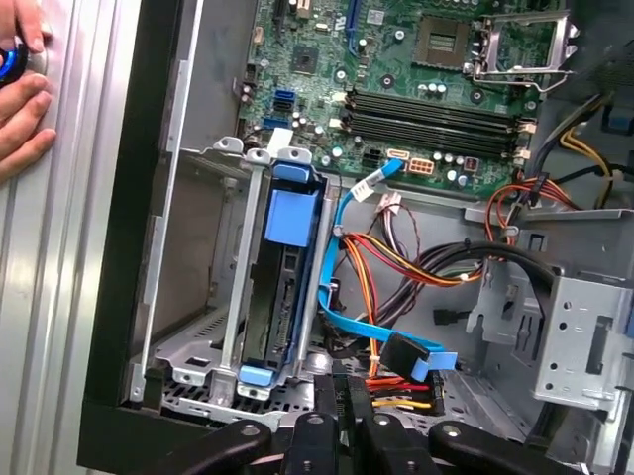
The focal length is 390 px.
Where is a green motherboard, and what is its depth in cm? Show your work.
Pixel: (367, 76)
Opposite edges: (248, 63), (538, 102)
Span in pixels = sqrt((538 - 248)^2 + (102 - 63)^2) = 293 px
Physical span ≈ 24.3 cm
Depth = focal length * physical span / span in pixels = 390 * 24.3 / 293 = 32.3 cm
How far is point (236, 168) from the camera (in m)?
0.261
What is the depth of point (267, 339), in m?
0.207
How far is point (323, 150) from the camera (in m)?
0.336
